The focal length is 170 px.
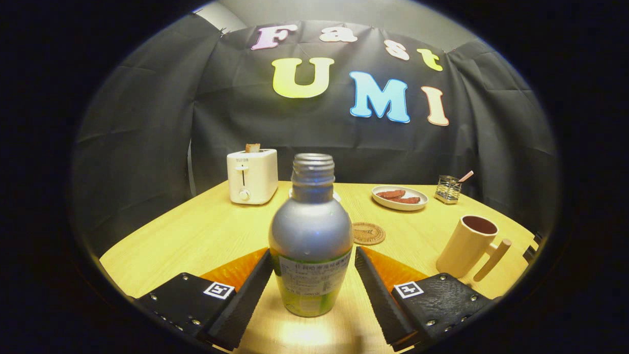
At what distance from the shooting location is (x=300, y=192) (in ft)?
0.335

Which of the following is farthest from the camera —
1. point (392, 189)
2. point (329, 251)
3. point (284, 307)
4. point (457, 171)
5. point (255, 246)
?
point (457, 171)

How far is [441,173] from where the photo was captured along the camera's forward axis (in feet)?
2.621

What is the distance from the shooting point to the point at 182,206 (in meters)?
0.391

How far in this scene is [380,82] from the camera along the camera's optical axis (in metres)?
0.691

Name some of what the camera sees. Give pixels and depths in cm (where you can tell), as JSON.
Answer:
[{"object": "small wire holder", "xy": [448, 189]}, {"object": "wooden table", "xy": [188, 234], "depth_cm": 26.2}, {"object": "white toaster", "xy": [252, 175], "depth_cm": 40.8}, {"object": "plate", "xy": [399, 203], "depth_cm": 40.8}, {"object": "uncapped bottle", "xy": [310, 239], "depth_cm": 9.1}, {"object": "round brown coaster", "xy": [368, 233], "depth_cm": 30.8}]

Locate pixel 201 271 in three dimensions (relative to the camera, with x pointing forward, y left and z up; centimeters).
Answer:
(17.1, 17.5, -16.2)

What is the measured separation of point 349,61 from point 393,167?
0.692m

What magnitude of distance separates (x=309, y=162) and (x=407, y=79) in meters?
1.032

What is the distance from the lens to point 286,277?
3.96 inches

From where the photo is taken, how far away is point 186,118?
0.628 meters

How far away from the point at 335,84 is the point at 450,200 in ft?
2.461

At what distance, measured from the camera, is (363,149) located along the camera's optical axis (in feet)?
2.444

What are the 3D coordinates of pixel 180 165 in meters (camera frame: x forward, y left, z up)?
(0.628, 0.665, 0.075)

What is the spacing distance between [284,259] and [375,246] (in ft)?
0.775

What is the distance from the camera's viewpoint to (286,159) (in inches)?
28.94

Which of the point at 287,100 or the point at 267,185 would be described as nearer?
the point at 267,185

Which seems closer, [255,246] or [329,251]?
[329,251]
